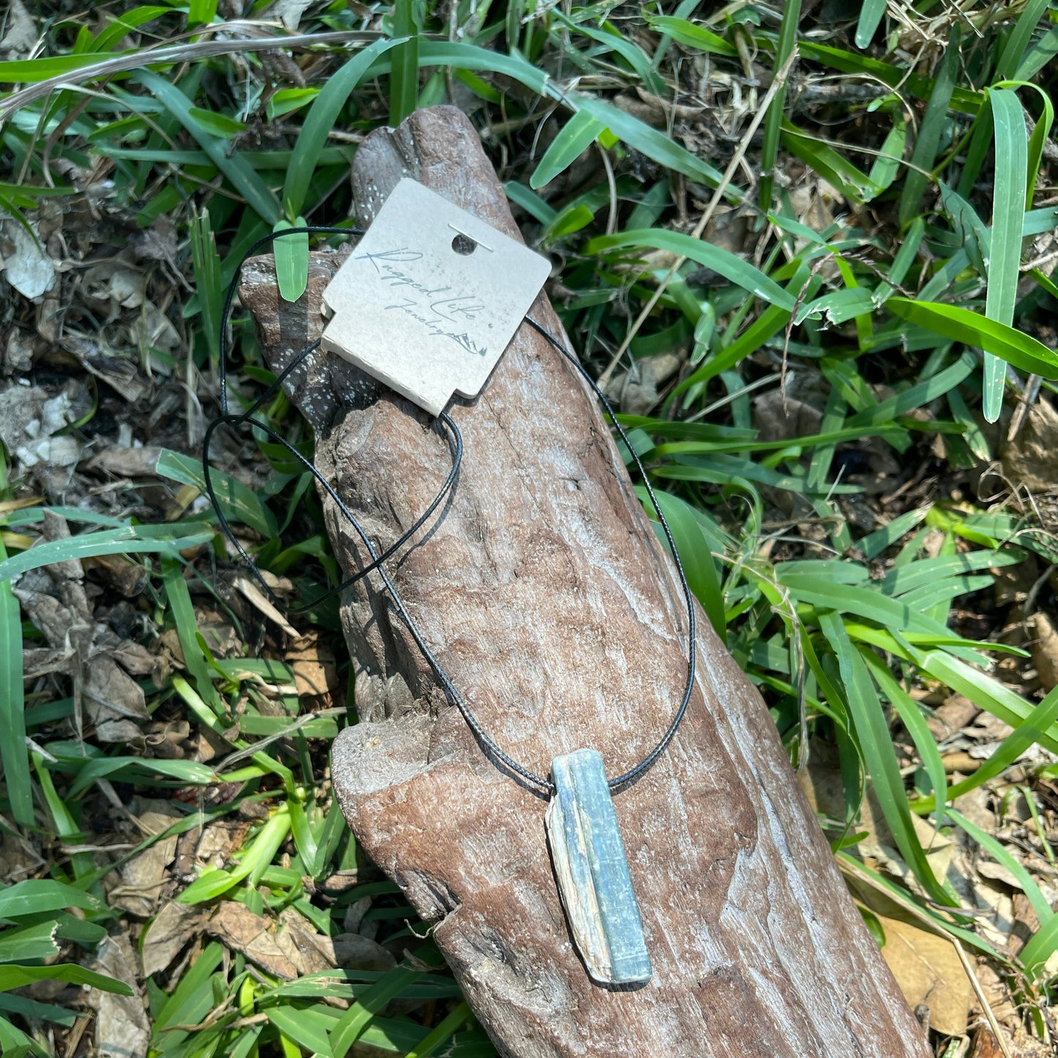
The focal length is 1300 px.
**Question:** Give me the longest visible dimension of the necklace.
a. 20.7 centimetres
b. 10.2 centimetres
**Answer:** a

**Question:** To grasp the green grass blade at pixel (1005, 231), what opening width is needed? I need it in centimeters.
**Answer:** 0.9 centimetres.

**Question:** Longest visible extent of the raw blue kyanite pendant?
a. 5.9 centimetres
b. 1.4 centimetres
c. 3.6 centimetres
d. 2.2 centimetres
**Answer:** a

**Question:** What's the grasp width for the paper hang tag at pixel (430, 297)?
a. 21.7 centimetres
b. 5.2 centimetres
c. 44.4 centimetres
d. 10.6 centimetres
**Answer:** b

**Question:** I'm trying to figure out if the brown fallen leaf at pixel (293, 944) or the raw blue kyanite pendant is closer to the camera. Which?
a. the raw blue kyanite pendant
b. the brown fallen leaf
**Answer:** a

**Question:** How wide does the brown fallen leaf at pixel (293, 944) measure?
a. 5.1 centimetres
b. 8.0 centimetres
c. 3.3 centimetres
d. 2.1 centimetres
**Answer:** d

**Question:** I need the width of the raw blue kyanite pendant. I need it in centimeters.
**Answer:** 1.8 centimetres.

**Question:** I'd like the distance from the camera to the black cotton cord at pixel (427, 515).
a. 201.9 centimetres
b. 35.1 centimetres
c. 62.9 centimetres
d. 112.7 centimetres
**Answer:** b

